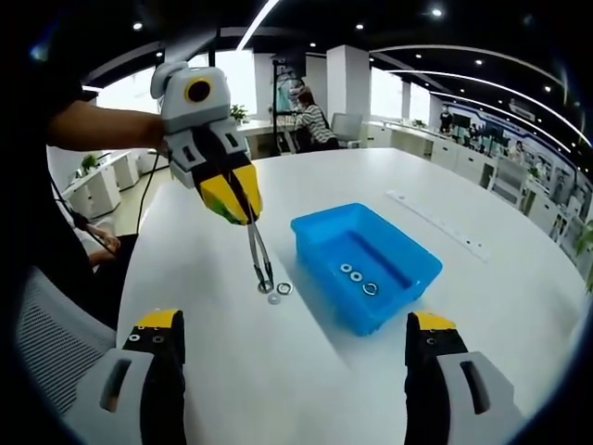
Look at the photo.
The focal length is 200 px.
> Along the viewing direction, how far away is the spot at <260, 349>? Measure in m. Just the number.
0.164
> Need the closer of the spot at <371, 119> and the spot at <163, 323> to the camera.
spot at <163, 323>
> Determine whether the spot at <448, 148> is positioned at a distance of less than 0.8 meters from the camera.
No.
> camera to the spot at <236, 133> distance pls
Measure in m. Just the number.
0.181
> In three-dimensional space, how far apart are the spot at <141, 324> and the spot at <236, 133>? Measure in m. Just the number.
0.188
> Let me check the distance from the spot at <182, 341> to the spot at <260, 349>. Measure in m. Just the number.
0.103
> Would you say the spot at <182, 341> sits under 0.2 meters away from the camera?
Yes.
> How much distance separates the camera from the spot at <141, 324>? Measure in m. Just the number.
0.071
